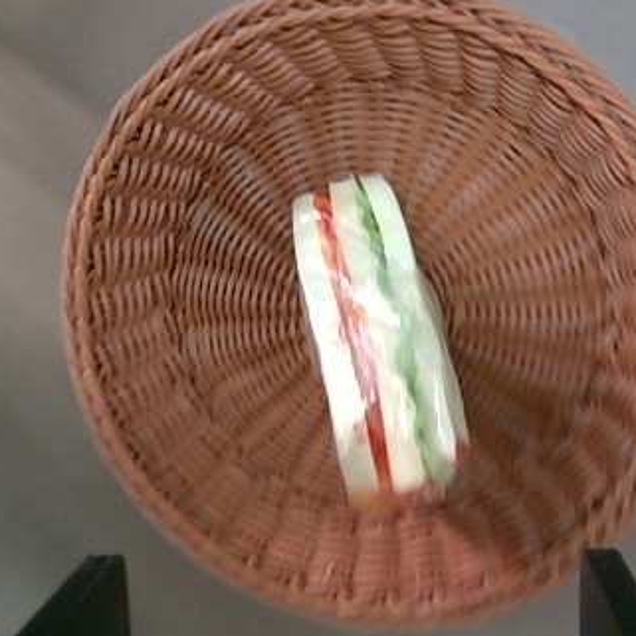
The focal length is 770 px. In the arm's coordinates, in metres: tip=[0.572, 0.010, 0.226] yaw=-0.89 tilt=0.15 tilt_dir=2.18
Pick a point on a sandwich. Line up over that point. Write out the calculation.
Sandwich: at (375, 339)
Where the gripper would land: (428, 356)
Offset right in the image ≈ -0.021 m
Offset up in the image ≈ 0.006 m
Image right, in the arm's axes = (cos(yaw), sin(yaw)) = (cos(-0.89), sin(-0.89)) = (0.629, -0.777)
Image up, in the arm's axes = (-sin(yaw), cos(yaw)) = (0.777, 0.629)
Move = offset right × image right + offset up × image up = -0.021 × (0.629, -0.777) + 0.006 × (0.777, 0.629) = (-0.009, 0.020) m
New position = tip + move = (0.572, 0.010) + (-0.009, 0.020) = (0.563, 0.030) m
Length of the move = √((-0.009)² + 0.020²) = 0.022 m
Lined up before the move (within 0.02 m)? 0.022 ≥ 0.02, so no
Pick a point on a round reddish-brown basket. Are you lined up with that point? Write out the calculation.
Round reddish-brown basket: at (561, 191)
Where the gripper would land: (428, 356)
Offset right in the image ≈ 0.055 m
Offset up in the image ≈ 0.061 m
Image right, in the arm's axes = (cos(yaw), sin(yaw)) = (cos(-0.89), sin(-0.89)) = (0.629, -0.777)
Image up, in the arm's axes = (-sin(yaw), cos(yaw)) = (0.777, 0.629)
Move = offset right × image right + offset up × image up = 0.055 × (0.629, -0.777) + 0.061 × (0.777, 0.629) = (0.082, -0.004) m
New position = tip + move = (0.572, 0.010) + (0.082, -0.004) = (0.654, 0.006) m
Length of the move = √(0.082² + (-0.004)²) = 0.082 m
Lined up (within 0.02 m)? 0.082 ≥ 0.02, so no
